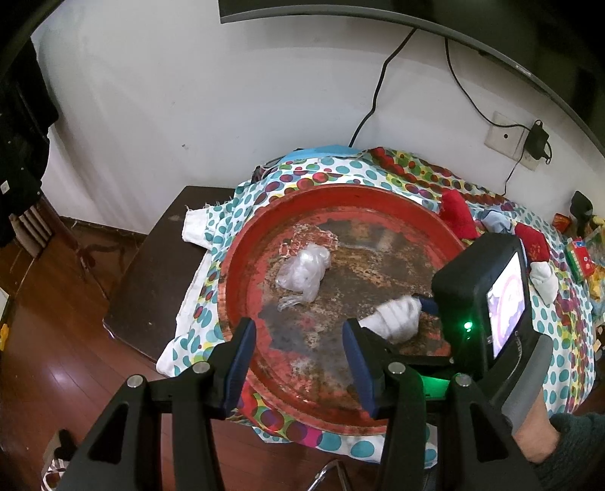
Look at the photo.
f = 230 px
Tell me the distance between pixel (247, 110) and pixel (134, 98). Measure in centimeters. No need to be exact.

I get 38 cm.

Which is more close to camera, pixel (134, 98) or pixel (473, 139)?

Pixel (473, 139) is in front.

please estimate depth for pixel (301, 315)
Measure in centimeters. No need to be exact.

The depth is 26 cm.

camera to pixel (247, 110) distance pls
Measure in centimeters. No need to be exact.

About 43 cm.

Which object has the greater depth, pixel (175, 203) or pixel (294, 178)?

Pixel (175, 203) sits farther back.

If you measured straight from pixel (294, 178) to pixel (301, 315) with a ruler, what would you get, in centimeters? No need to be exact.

Estimated: 24 cm.

